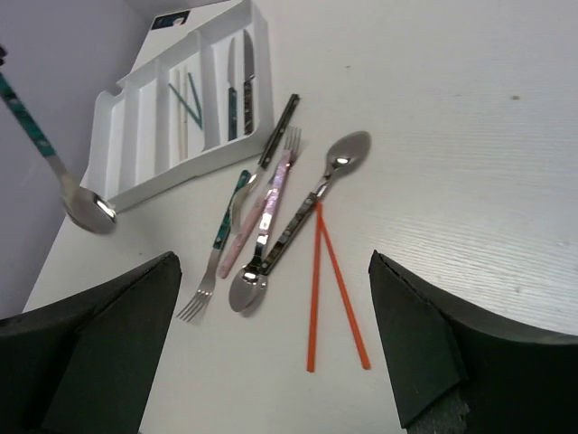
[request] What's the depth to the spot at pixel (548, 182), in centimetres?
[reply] approximately 32.2 centimetres
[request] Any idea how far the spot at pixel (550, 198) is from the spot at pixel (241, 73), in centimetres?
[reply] approximately 45.1 centimetres
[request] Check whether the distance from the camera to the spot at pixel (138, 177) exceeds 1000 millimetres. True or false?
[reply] false
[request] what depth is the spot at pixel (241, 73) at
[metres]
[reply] approximately 0.560 metres
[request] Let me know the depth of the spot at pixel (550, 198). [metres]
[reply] approximately 0.317 metres
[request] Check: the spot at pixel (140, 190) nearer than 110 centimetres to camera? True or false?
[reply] true
